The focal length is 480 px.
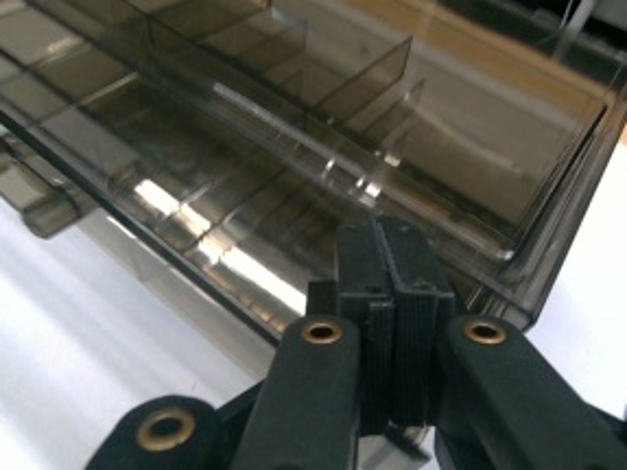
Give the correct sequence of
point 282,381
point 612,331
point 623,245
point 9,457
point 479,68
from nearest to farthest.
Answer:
point 282,381, point 9,457, point 479,68, point 612,331, point 623,245

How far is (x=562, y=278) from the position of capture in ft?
0.77

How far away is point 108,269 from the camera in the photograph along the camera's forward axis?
209mm

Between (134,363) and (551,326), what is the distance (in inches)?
7.15

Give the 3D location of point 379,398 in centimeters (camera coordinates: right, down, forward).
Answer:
(1.1, 2.7, 7.8)

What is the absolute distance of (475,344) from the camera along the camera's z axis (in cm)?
6.8

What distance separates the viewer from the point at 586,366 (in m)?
0.20

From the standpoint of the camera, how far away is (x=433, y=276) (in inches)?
3.17

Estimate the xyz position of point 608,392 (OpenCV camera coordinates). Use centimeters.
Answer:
(12.7, 6.8, 19.8)

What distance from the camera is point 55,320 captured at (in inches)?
7.60

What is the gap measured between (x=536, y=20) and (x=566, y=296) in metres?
0.13

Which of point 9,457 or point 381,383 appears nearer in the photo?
point 381,383

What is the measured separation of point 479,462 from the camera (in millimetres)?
68

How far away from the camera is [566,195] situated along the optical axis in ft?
0.40

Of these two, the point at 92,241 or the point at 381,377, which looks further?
the point at 92,241

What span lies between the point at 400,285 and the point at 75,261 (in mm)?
178

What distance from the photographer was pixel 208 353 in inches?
7.53

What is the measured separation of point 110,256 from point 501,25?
0.623ft

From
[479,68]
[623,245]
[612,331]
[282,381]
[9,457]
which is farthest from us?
[623,245]

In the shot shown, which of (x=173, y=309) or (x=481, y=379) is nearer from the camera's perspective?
(x=481, y=379)

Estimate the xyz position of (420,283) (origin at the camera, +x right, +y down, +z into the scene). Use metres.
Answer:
(0.018, 0.008, 0.079)

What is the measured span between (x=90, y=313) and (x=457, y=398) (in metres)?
0.17

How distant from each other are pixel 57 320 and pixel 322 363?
0.543 feet
